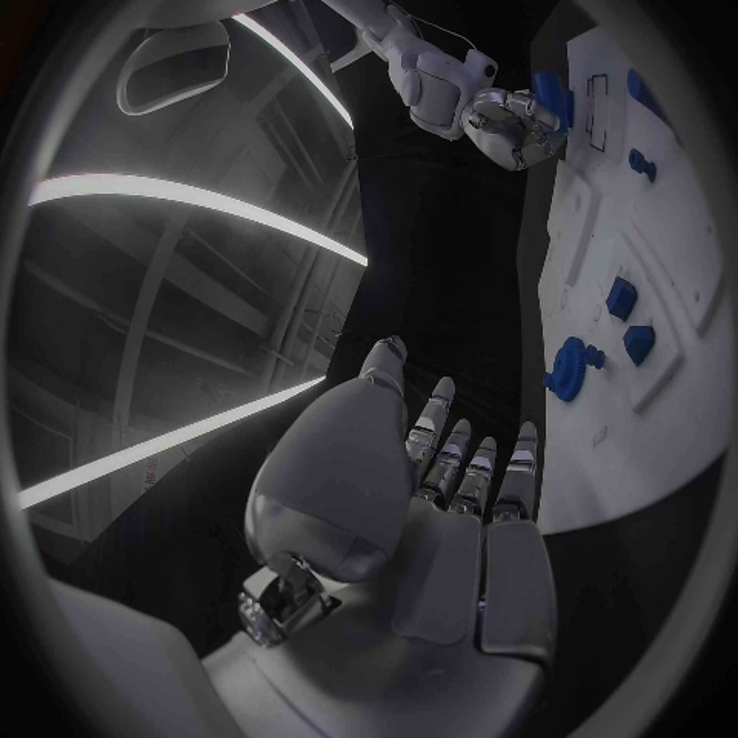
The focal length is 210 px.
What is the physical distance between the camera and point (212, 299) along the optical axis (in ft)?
6.089

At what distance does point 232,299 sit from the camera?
2.065 metres

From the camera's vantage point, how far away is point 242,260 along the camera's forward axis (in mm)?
2063

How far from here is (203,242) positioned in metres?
1.635

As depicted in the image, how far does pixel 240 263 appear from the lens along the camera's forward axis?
2.058 m

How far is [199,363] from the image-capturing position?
1974mm

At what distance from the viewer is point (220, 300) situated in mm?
1937

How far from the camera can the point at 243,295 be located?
2.186 meters

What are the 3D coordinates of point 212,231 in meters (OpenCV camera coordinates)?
(-1.723, -1.200, 1.689)

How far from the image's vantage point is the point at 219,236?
5.775 feet

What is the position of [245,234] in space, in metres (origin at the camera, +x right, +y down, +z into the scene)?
(-1.491, -1.273, 2.001)
